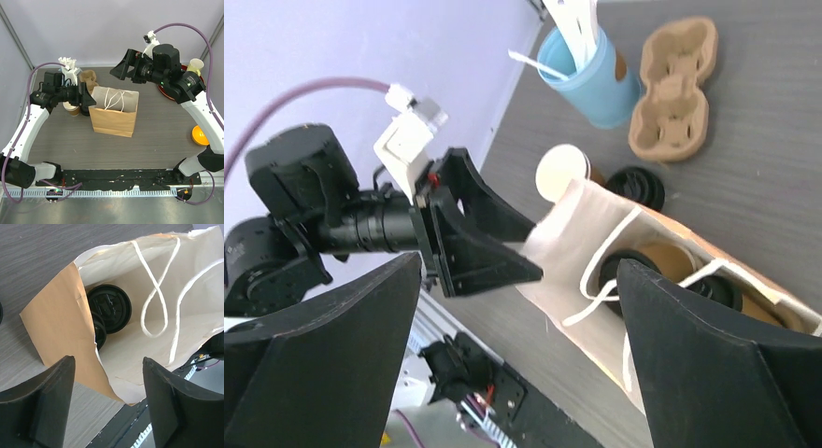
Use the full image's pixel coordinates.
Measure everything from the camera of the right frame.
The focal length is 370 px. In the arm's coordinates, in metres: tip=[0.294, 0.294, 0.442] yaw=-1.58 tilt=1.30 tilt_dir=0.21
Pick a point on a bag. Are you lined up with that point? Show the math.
Bag: pixel (571, 244)
Spot straight below the gripper: (725, 329)
Offset right in the picture ≈ -0.089 m
Offset up in the picture ≈ 0.072 m
Picture right, in the arm's axes = (cos(yaw), sin(yaw)) = (cos(-1.58), sin(-1.58)) = (-0.009, -1.000)
Picture up, in the arm's axes = (-sin(yaw), cos(yaw)) = (1.000, -0.009)
Move = offset right × picture right + offset up × picture up = -0.089 × (-0.009, -1.000) + 0.072 × (1.000, -0.009) = (0.073, 0.088) m
Target = tip + move = (0.294, 0.294) + (0.073, 0.088) = (0.367, 0.382) m
Length of the move = √(0.073² + 0.088²) = 0.114 m
Lined up (within 0.02 m)? 0.114 ≥ 0.02, so no
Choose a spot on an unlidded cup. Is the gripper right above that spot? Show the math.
Unlidded cup: pixel (557, 172)
Spot straight below the gripper: (725, 329)
Offset right in the picture ≈ -0.173 m
Offset up in the picture ≈ 0.227 m
Picture right, in the arm's axes = (cos(yaw), sin(yaw)) = (cos(-1.58), sin(-1.58)) = (-0.009, -1.000)
Picture up, in the arm's axes = (-sin(yaw), cos(yaw)) = (1.000, -0.009)
Move = offset right × picture right + offset up × picture up = -0.173 × (-0.009, -1.000) + 0.227 × (1.000, -0.009) = (0.229, 0.171) m
Target = tip + move = (0.294, 0.294) + (0.229, 0.171) = (0.523, 0.465) m
Length of the move = √(0.229² + 0.171²) = 0.286 m
Lined up (within 0.02 m)? 0.286 ≥ 0.02, so no
